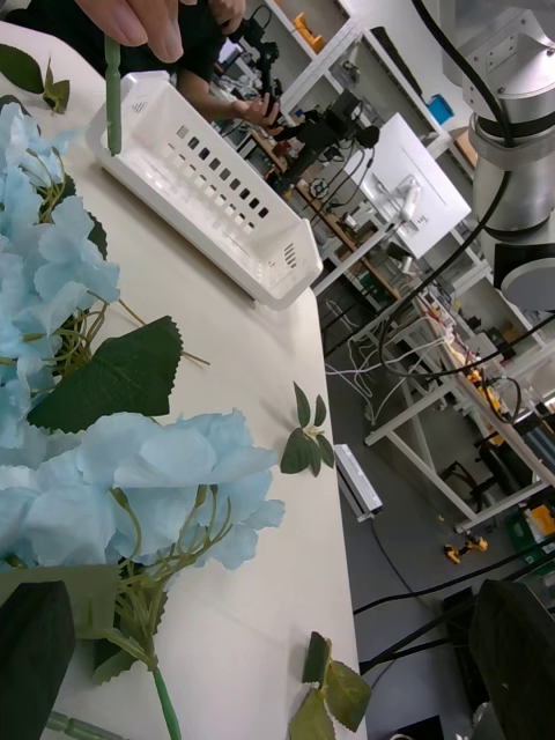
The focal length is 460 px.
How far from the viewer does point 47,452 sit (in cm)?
23.8

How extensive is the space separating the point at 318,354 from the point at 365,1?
5570 millimetres

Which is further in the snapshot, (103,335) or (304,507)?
(304,507)

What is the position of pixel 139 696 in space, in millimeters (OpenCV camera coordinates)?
(-70, 169, 233)

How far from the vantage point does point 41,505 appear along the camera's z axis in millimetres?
151

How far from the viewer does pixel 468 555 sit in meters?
2.967

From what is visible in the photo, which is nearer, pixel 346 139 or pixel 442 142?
pixel 346 139

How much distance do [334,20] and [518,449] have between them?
15.440 ft

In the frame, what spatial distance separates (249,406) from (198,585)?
0.232 m

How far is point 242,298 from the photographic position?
0.707 m

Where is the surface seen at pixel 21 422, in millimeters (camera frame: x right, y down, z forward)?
(-124, 26, 220)

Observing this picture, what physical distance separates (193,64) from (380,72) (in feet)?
14.988

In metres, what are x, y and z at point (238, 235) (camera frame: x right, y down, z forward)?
(-0.070, -0.260, 0.871)

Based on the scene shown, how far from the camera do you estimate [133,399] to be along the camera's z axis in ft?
0.692

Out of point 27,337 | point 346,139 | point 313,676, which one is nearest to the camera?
point 27,337

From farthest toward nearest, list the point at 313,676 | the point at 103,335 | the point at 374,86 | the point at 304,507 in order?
the point at 374,86, the point at 304,507, the point at 103,335, the point at 313,676

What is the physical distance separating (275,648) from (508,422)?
2.817 meters

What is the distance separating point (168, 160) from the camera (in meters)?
0.807

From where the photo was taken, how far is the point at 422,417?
4.004 meters

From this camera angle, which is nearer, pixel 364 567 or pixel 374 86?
pixel 364 567

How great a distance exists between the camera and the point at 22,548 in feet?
0.506

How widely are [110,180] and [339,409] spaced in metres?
2.441

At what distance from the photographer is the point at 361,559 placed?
2005 millimetres
